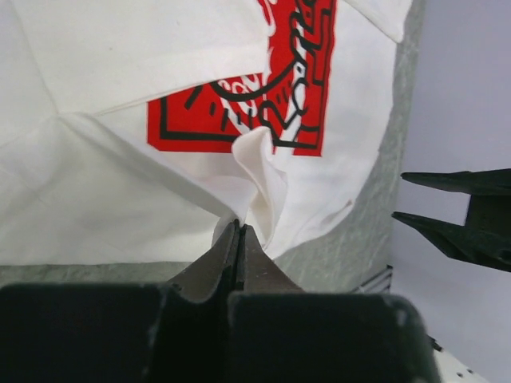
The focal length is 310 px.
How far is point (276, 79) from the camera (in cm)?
33.0
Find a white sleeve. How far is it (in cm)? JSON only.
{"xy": [107, 55], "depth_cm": 19.9}
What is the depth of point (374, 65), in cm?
50.3
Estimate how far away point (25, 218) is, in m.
0.18
